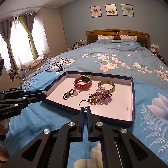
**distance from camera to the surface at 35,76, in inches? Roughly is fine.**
Roughly 19in from the viewpoint.

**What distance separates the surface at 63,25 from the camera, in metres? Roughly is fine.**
Roughly 2.30m from the viewpoint.

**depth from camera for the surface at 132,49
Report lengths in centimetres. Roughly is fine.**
Close to 123cm.

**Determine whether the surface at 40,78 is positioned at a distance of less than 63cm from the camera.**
yes

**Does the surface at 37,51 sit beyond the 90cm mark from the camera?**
yes

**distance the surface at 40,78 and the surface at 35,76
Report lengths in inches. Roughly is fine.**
My estimate is 4in.

